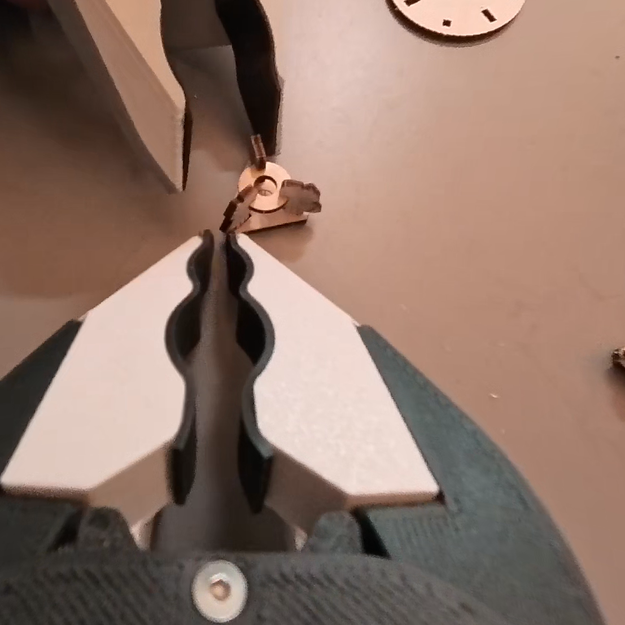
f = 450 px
(1) Please estimate how far the surface at (435,313) lies from the surface at (254,463). Answer in inches. Leave out the unit.
Solution: 3.9
(2) How far back from the lens is the surface at (229,474) in inches? Leave out the unit.
Solution: 5.5
(3) Say the depth of the surface at (367,86). Answer in inches. Leave out the unit.
Solution: 6.8
(4) Is the gap between the camera and the surface at (435,313) smaller than 10 inches?
Solution: Yes.
(5) Is the surface at (254,463) more remote from the camera than the surface at (380,75)?
Solution: No.
(6) Depth estimate for the surface at (603,440), please. Answer in inches. Leave out the unit.
Solution: 6.3
(7) What is the distance between the surface at (229,474) and the surface at (603,440), measured point to point in inches? Leave out the unit.
Solution: 4.4
(8) Check: the surface at (190,31) nearer than 13 inches to camera?
Solution: Yes.
